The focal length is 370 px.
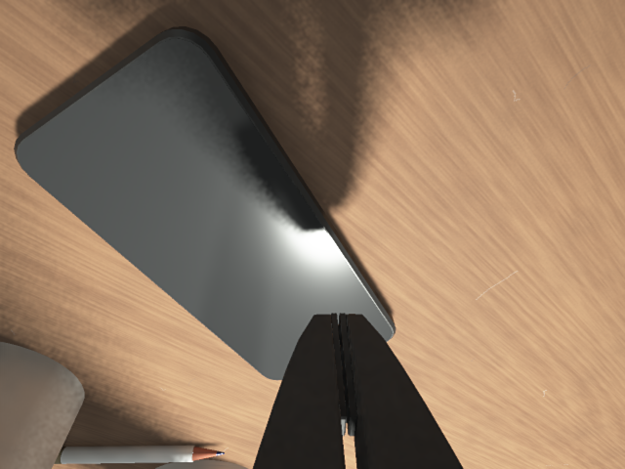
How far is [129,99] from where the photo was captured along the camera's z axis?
0.104 m

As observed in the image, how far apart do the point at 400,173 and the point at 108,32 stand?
0.099m

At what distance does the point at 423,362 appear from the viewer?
20.2 centimetres

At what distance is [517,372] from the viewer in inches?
8.35

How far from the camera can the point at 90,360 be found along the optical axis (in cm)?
18.7

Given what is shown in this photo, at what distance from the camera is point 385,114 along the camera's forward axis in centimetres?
11.8

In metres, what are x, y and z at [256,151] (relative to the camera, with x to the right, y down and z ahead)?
(-0.018, -0.026, 0.115)

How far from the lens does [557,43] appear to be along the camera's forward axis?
0.108 m

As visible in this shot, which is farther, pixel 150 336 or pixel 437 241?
pixel 150 336

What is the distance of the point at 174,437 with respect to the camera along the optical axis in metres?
0.240

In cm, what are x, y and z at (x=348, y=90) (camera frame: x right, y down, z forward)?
(1.1, -4.4, 11.3)

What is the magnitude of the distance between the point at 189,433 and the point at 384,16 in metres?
0.254

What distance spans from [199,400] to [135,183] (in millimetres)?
148

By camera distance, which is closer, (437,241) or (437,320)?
(437,241)

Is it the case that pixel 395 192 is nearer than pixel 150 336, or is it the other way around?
pixel 395 192

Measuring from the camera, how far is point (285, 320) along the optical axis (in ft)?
0.536

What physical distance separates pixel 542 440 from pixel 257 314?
248 mm
